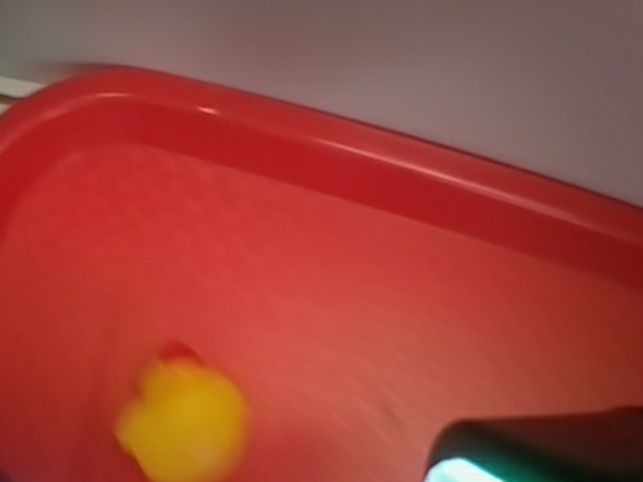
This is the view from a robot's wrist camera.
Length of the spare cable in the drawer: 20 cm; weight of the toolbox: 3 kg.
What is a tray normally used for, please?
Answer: Carrying or holding items
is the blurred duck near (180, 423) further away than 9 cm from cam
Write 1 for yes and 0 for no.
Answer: 1
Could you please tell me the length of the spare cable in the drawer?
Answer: The spare cable in the drawer is 20 cm long.
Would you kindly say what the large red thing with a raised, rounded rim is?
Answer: It appears to be a red plastic tray.
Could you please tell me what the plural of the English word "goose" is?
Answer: Geese
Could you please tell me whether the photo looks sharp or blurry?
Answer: The photo looks blurry, especially around the object near the bottom left.
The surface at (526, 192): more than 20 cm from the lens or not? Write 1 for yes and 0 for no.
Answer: 0
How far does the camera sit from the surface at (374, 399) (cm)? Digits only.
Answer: 15.5
